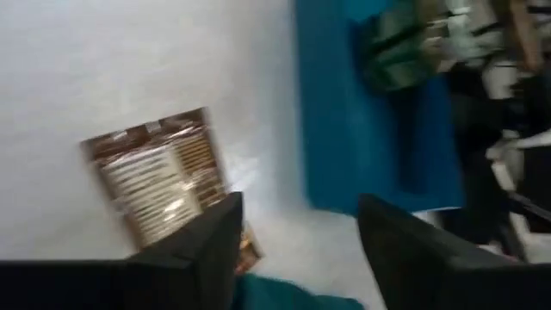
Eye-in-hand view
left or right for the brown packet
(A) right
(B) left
B
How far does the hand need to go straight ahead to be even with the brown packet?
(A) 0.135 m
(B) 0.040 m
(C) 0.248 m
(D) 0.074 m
D
